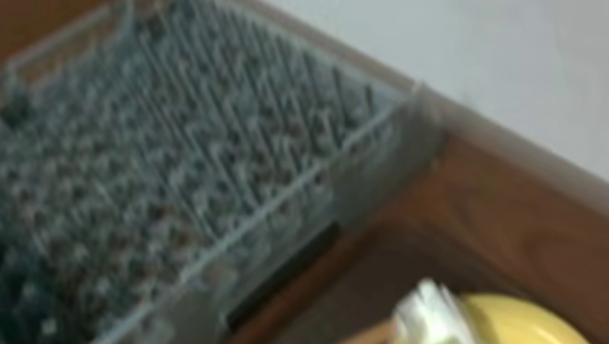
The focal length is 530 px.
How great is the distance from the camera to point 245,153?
2.132 feet

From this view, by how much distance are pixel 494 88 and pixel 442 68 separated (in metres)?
0.072

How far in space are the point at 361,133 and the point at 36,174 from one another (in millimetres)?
458

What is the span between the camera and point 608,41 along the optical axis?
0.407 m

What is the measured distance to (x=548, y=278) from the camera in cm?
47.0

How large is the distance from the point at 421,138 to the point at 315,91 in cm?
17.4

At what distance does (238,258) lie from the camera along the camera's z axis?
1.545ft

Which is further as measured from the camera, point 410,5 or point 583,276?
point 410,5

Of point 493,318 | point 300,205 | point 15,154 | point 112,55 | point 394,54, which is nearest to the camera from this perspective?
point 493,318

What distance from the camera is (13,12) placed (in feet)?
2.831

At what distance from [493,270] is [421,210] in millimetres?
102

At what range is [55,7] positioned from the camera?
2.944 ft

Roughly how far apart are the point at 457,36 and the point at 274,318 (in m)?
0.342

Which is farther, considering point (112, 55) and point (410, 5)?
point (112, 55)

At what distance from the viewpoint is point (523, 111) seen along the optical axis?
526 millimetres

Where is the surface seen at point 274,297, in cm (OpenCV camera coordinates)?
(-2.9, 12.5, 52.3)

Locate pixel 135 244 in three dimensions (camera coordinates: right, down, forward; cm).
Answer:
(-18.6, 8.0, 59.5)

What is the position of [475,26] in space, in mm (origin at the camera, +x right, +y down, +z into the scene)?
(171, -145, 516)

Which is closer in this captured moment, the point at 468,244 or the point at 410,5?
the point at 468,244

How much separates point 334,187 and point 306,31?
35.9cm

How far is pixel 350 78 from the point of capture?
2.019 ft

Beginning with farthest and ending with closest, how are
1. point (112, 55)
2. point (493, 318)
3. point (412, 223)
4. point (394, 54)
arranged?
point (112, 55) → point (394, 54) → point (412, 223) → point (493, 318)

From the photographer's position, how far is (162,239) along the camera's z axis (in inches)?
23.15
